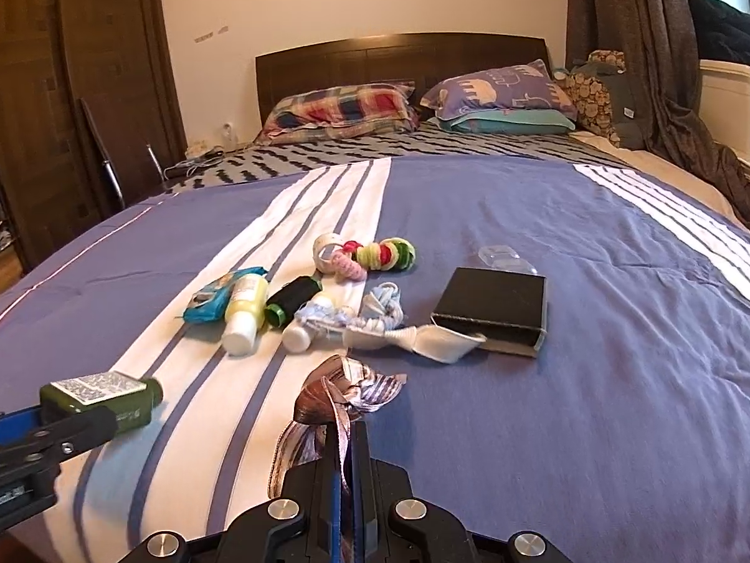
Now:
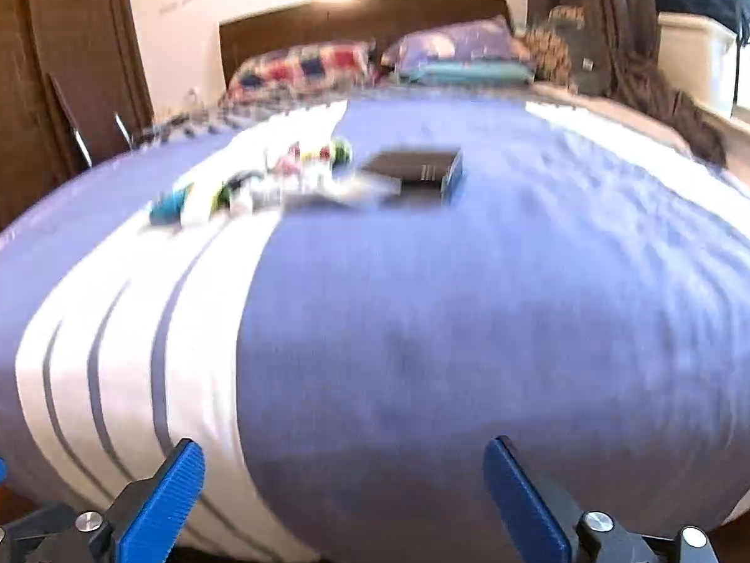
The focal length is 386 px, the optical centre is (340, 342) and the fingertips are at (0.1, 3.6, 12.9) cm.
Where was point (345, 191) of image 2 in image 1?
[426, 343]
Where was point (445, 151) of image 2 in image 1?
[526, 273]
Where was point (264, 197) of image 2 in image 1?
[324, 334]
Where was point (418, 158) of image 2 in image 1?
[498, 282]
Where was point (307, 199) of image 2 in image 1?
[377, 345]
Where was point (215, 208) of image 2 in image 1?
[262, 324]
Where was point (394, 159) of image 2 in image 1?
[472, 286]
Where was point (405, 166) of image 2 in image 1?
[488, 300]
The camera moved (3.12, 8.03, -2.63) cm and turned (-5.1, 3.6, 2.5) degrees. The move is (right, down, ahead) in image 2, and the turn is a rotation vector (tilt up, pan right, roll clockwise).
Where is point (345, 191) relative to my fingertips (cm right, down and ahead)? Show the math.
In image 1: (426, 343)
Lens distortion: small
Corrected for the turn = (426, 343) rotated by (5.1, -3.6, -2.5) degrees = (400, 306)
Shift in y = 306 - 191 = 115 px
Pixels from centre = 306 - 342 = -36 px
Depth = (focal length * move down - pixels from centre * move ahead) / shift = (386 * 8.03 - (-36) * (-2.63)) / 115 = (3099.58 - 94.68) / 115 = 3004.9 / 115 = 26.1 cm
Right of the camera: about 0.4 cm
Down from the camera: about -10.8 cm
Offset = (right, down, depth) - fingertips = (0.4, -10.8, 26.1) - (0.1, 3.6, 12.9) = (0.3, -14.4, 13.2) cm
Between the fingers? no
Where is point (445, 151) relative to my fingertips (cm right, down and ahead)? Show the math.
In image 1: (526, 273)
Lens distortion: too large to triangulate
Depth: about 28.0 cm
Right of the camera: about 8.6 cm
Down from the camera: about -15.7 cm
Offset = (right, down, depth) - fingertips = (8.6, -15.7, 28.0) - (0.1, 3.6, 12.9) = (8.5, -19.3, 15.1) cm
Between the fingers? no
